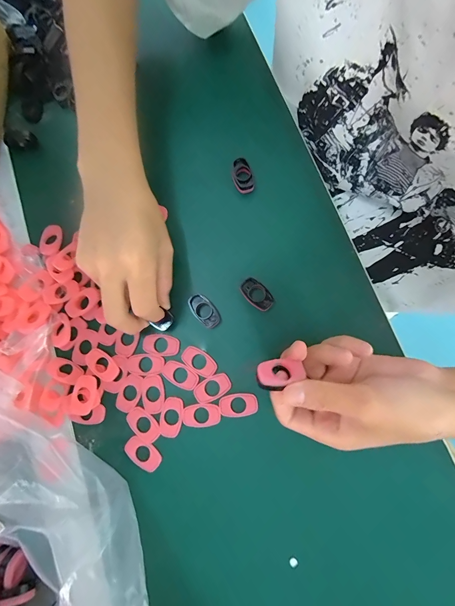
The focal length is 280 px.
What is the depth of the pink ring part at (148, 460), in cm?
24.0
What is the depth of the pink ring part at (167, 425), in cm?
24.3
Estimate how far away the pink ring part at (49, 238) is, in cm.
27.7
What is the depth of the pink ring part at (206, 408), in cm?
24.3
